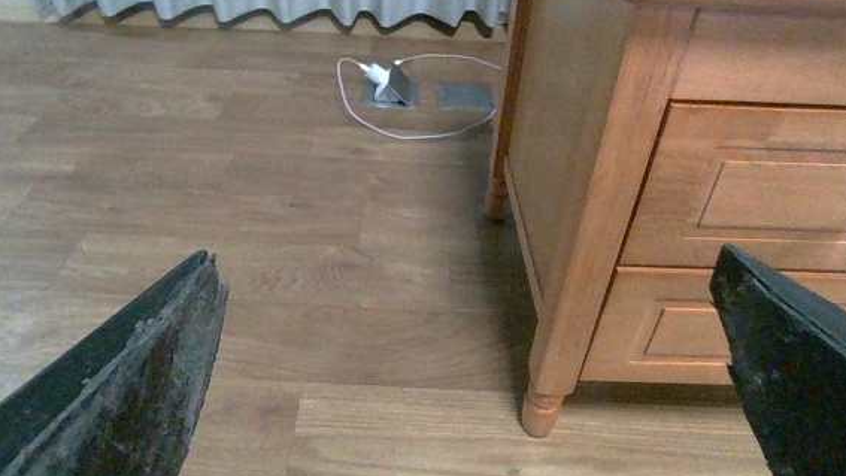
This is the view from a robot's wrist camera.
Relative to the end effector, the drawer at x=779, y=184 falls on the right.
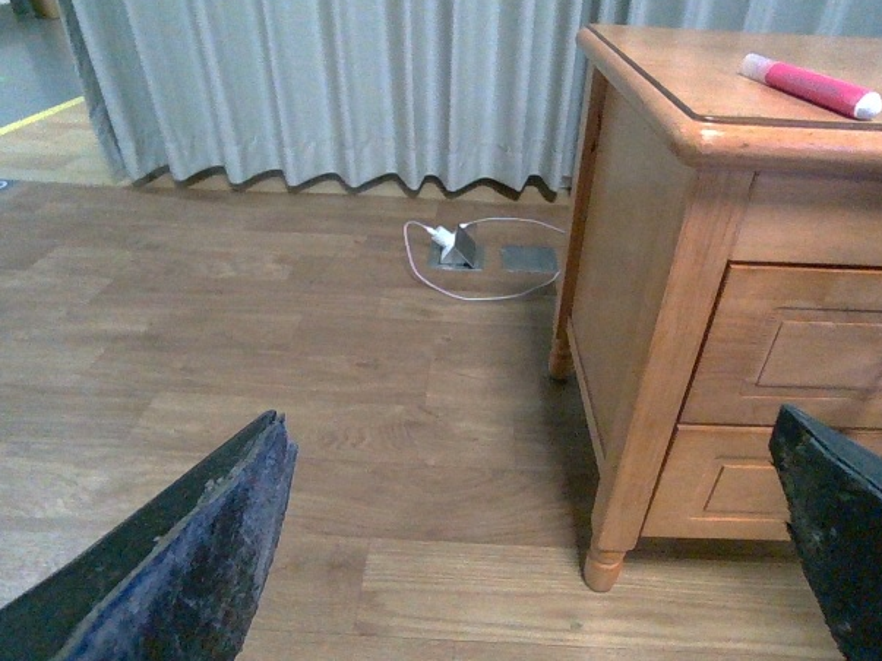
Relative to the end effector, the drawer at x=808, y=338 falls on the right.
